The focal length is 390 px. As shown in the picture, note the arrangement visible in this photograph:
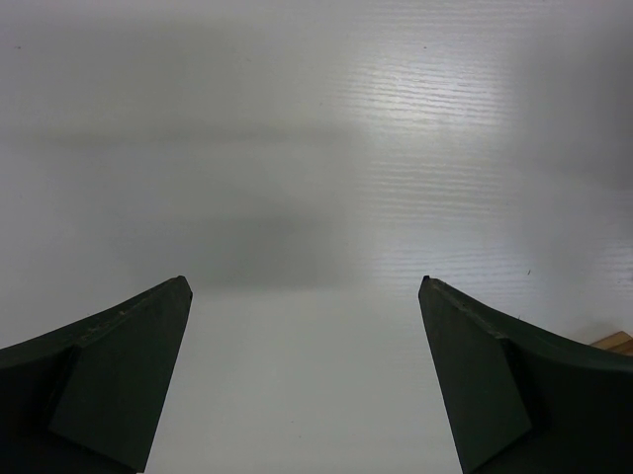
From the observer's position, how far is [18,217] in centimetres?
23.0

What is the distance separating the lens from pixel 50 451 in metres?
0.07

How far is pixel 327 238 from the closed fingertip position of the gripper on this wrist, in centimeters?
9.4

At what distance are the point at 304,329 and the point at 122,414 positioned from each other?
6.75 inches

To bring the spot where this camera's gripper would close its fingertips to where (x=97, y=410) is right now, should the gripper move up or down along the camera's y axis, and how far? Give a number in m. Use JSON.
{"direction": "down", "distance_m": 0.021}

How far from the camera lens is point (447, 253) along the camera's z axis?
0.25 m

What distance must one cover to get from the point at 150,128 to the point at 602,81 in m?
0.25

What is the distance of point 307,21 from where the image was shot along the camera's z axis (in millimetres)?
198

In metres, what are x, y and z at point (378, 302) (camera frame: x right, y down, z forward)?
(0.039, 0.043, 0.259)

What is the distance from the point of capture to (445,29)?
0.20m

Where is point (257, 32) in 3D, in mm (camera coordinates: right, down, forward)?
(-32, -107, 200)

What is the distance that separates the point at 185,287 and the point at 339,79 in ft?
0.45

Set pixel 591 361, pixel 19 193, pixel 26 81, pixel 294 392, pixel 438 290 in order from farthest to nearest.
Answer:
1. pixel 294 392
2. pixel 19 193
3. pixel 26 81
4. pixel 438 290
5. pixel 591 361

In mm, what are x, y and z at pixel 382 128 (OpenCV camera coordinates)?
(35, -62, 219)

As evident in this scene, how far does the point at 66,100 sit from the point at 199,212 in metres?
0.09

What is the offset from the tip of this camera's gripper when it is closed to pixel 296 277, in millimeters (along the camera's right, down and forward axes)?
(-9, 8, 101)

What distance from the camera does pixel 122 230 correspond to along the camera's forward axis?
0.23m

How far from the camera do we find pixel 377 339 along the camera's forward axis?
0.27 metres

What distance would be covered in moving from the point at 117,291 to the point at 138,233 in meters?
0.04

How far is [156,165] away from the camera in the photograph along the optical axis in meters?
0.22

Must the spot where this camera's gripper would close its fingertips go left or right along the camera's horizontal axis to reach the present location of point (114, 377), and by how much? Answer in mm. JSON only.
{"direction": "left", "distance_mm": 44}

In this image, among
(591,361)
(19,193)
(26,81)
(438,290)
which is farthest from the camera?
(19,193)

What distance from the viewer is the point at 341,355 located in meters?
0.27

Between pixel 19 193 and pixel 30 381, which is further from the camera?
pixel 19 193

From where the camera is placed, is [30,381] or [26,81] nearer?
[30,381]

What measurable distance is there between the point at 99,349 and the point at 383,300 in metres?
0.19
